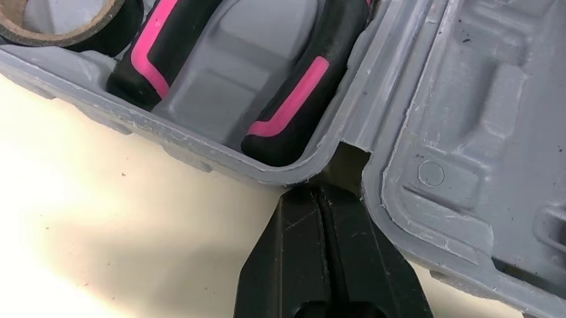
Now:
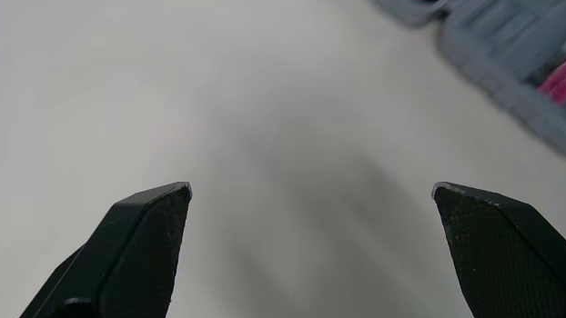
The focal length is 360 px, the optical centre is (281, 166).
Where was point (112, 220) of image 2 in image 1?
on the gripper
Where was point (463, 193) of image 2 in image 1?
on the gripper
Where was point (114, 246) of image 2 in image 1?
on the gripper
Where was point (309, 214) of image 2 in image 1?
out of view
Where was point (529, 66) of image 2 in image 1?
out of view
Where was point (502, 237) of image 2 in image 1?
on the gripper
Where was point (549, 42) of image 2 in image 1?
out of view
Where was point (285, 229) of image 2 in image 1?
out of view
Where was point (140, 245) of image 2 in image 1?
on the gripper
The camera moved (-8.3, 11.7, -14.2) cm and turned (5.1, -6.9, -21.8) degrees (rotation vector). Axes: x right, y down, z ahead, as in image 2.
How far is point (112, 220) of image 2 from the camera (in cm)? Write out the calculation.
Match in image 1: it moves with the camera, so can't triangulate
Estimated depth ≈ 6.9 cm
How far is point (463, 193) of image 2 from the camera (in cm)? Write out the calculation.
Match in image 1: it moves with the camera, so can't triangulate
Estimated depth ≈ 8.8 cm
